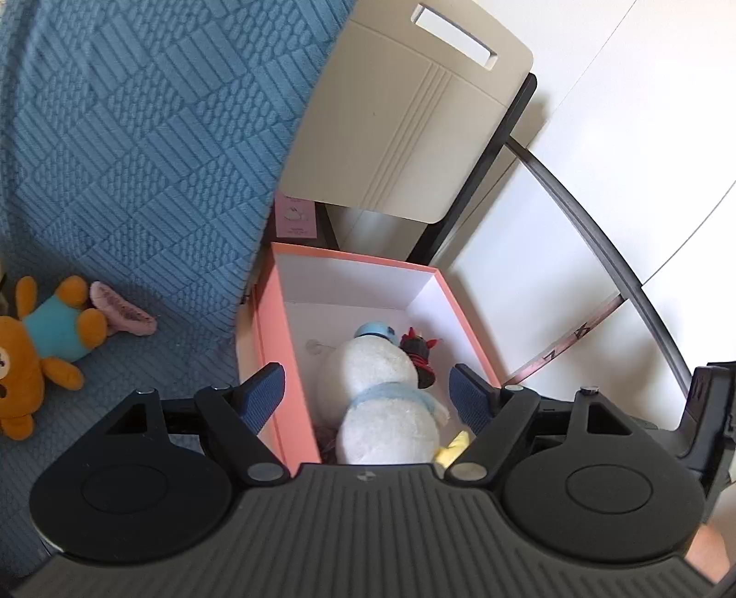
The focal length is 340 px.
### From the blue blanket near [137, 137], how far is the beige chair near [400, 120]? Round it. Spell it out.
Thirty-two centimetres

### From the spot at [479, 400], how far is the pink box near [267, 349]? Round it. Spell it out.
Thirty-five centimetres

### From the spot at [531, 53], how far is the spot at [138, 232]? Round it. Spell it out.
Sixty-one centimetres

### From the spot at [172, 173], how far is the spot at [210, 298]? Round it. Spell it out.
Eighteen centimetres

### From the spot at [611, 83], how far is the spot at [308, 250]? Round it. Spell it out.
Sixty-three centimetres

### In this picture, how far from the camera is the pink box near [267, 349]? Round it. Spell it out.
Forty-two centimetres

